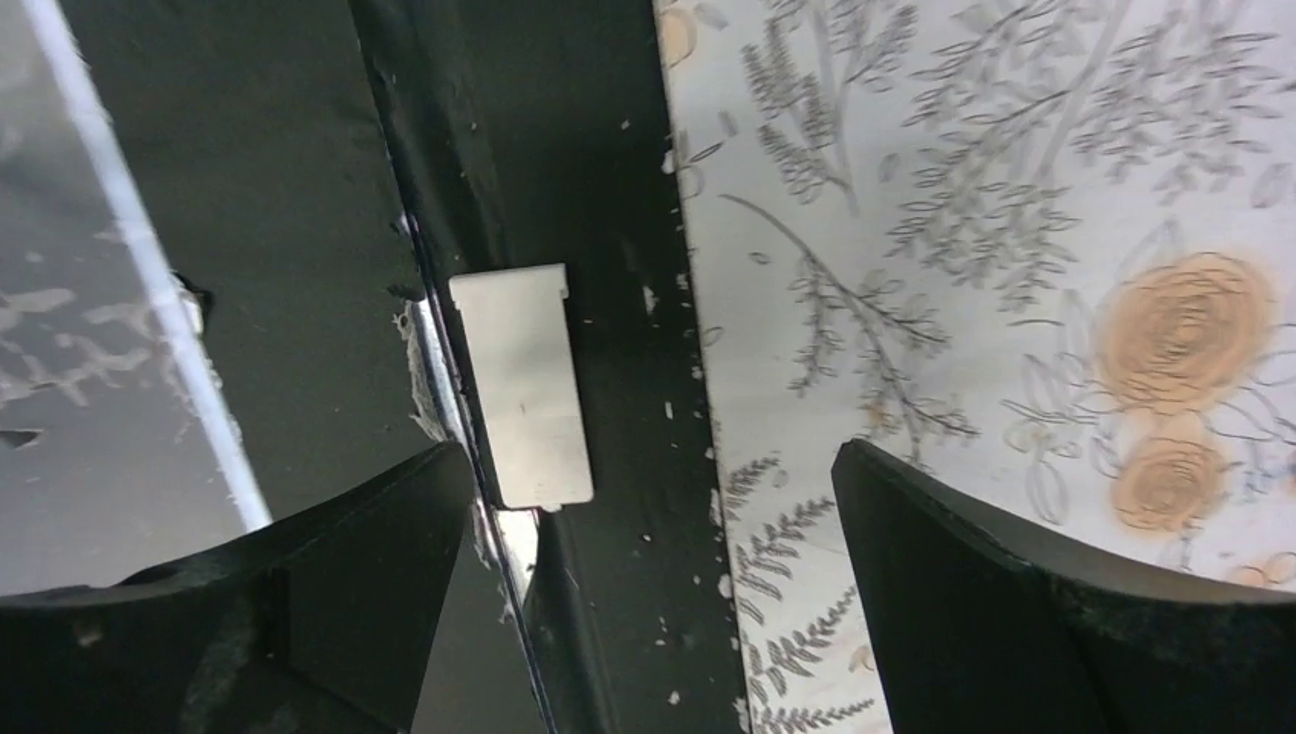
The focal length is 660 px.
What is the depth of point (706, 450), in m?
0.170
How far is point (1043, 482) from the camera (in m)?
0.171
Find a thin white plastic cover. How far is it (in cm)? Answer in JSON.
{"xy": [506, 298], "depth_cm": 15.5}
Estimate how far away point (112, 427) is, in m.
0.167
